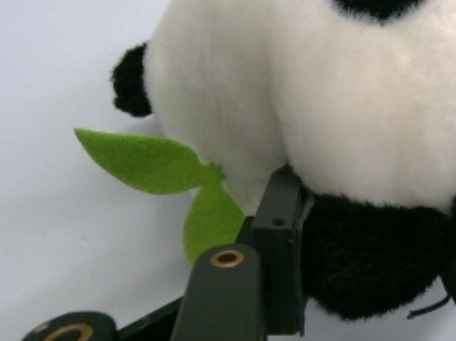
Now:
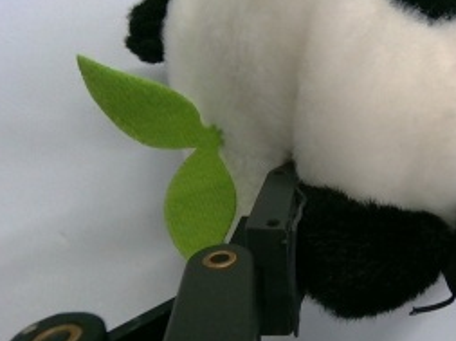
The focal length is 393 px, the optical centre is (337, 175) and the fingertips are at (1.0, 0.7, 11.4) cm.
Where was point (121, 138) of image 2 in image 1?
[132, 193]
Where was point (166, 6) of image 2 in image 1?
[142, 62]
